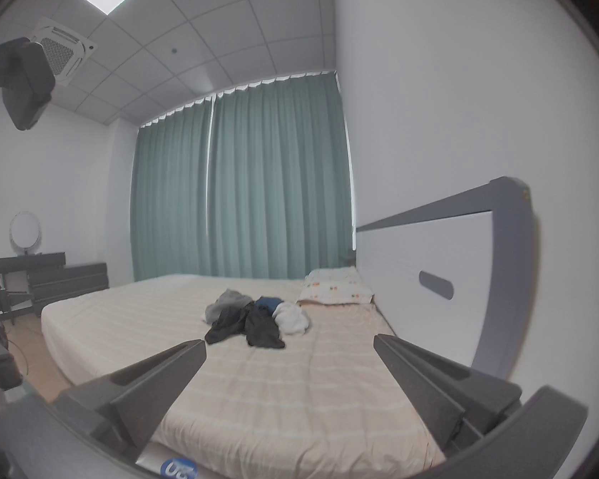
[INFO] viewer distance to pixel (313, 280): 1.21 metres
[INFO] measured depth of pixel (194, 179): 2.13 metres
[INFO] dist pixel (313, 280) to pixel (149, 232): 2.58 metres
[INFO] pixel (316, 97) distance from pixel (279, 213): 1.49 metres
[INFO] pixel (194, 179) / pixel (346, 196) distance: 1.90 metres
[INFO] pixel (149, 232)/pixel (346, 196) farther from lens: Pixel (149, 232)
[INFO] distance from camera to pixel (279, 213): 1.99 metres
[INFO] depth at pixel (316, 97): 1.92 metres
